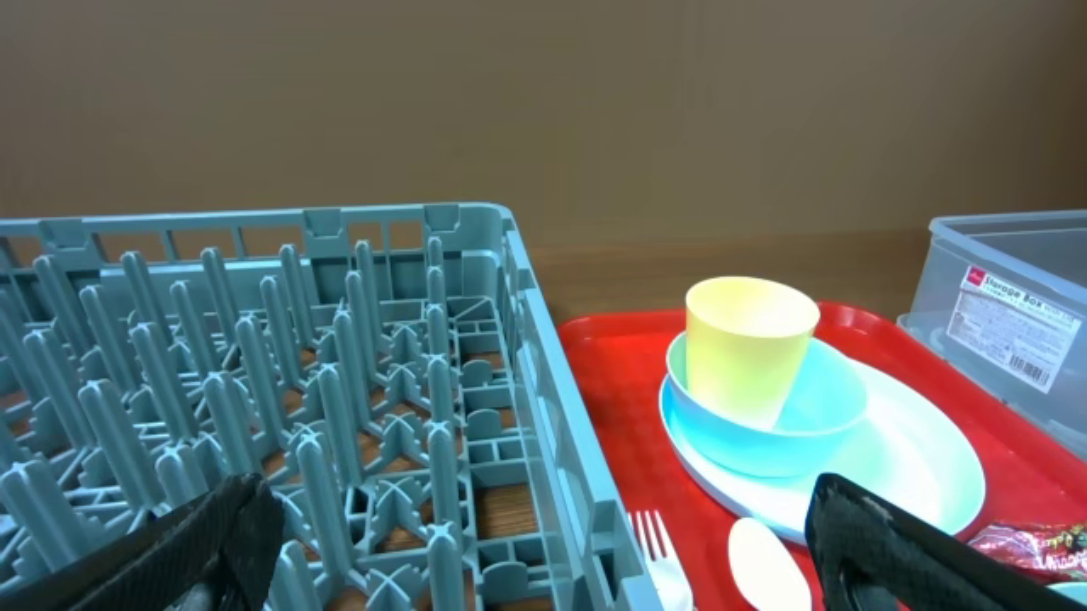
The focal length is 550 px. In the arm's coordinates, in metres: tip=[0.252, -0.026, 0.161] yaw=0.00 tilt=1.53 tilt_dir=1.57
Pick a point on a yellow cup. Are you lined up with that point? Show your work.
Yellow cup: at (753, 316)
Spot straight below the gripper: below the picture
Offset right in the picture ~ 0.129 m
Offset up in the picture ~ 0.225 m
Picture right, in the arm's axes = (cos(yaw), sin(yaw)) = (cos(0.00), sin(0.00)) = (1.000, 0.000)
Picture up, in the arm's axes = (-sin(yaw), cos(yaw)) = (0.000, 1.000)
Move = offset right * picture right + offset up * picture up = 0.129 * (1.000, 0.000) + 0.225 * (0.000, 1.000) = (0.129, 0.225) m
Goal = tip + move = (0.252, -0.026) + (0.129, 0.225) = (0.381, 0.199) m
Distance to move = sqrt(0.129**2 + 0.225**2) = 0.259 m
Lined up (within 0.02 m)? 0.259 >= 0.02, so no
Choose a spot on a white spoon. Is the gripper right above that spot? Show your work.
White spoon: at (768, 576)
Spot straight below the gripper: below the picture
Offset right in the picture ~ 0.114 m
Offset up in the picture ~ 0.103 m
Picture right, in the arm's axes = (cos(yaw), sin(yaw)) = (cos(0.00), sin(0.00)) = (1.000, 0.000)
Picture up, in the arm's axes = (-sin(yaw), cos(yaw)) = (0.000, 1.000)
Move = offset right * picture right + offset up * picture up = 0.114 * (1.000, 0.000) + 0.103 * (0.000, 1.000) = (0.114, 0.103) m
Goal = tip + move = (0.252, -0.026) + (0.114, 0.103) = (0.366, 0.077) m
Distance to move = sqrt(0.114**2 + 0.103**2) = 0.154 m
Lined up (within 0.02 m)? 0.154 >= 0.02, so no
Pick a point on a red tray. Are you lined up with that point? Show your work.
Red tray: at (613, 341)
Spot straight below the gripper: below the picture
Offset right in the picture ~ 0.061 m
Offset up in the picture ~ 0.319 m
Picture right, in the arm's axes = (cos(yaw), sin(yaw)) = (cos(0.00), sin(0.00)) = (1.000, 0.000)
Picture up, in the arm's axes = (-sin(yaw), cos(yaw)) = (0.000, 1.000)
Move = offset right * picture right + offset up * picture up = 0.061 * (1.000, 0.000) + 0.319 * (0.000, 1.000) = (0.061, 0.319) m
Goal = tip + move = (0.252, -0.026) + (0.061, 0.319) = (0.313, 0.293) m
Distance to move = sqrt(0.061**2 + 0.319**2) = 0.325 m
Lined up (within 0.02 m)? 0.325 >= 0.02, so no
